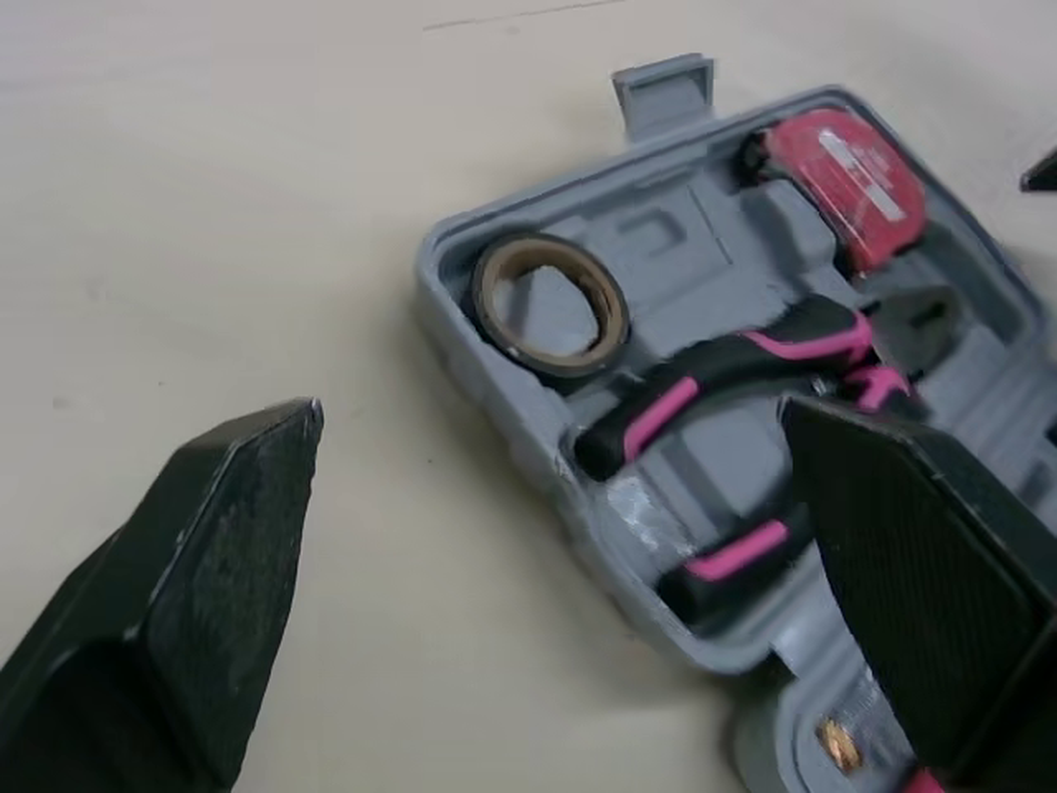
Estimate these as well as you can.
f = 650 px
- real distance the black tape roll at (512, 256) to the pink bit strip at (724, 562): 9.2 cm
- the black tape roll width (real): 4.4 cm
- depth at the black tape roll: 17.0 cm
